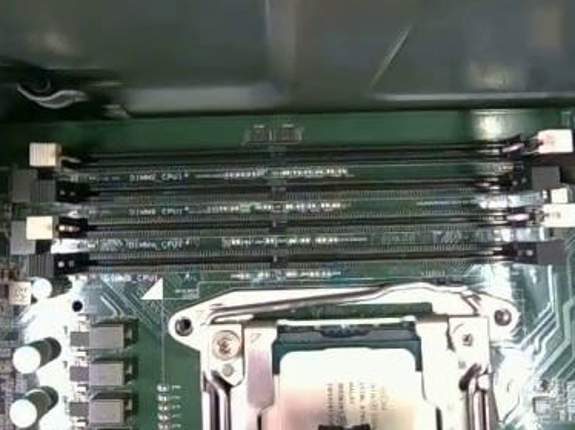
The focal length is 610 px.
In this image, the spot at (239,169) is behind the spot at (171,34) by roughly 0.057 meters.
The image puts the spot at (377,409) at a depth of 0.175 meters.
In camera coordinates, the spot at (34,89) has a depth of 0.160 meters.
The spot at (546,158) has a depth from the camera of 0.169 meters.
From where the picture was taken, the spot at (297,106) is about 0.185 meters away.
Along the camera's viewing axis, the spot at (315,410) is 0.175 meters out.
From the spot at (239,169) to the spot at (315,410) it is 0.073 meters.
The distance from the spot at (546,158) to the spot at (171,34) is 0.108 meters.
